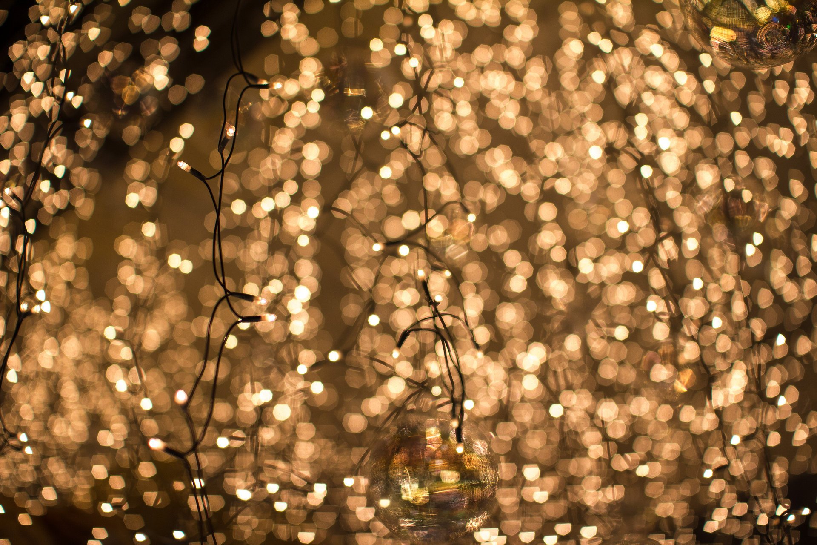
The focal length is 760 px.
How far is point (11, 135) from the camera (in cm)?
86.5
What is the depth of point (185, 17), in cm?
104.5
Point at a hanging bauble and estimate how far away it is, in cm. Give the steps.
Pixel: (351, 92)
Edge pixels: (334, 53), (365, 125)
Span in the image = sqrt((365 - 334)^2 + (125 - 53)^2) = 78 px
Real span ≈ 8.0 cm
Distance = focal length * real span / span in the image = 760 * 8.0 / 78 = 77.9 cm
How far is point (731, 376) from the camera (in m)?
1.03
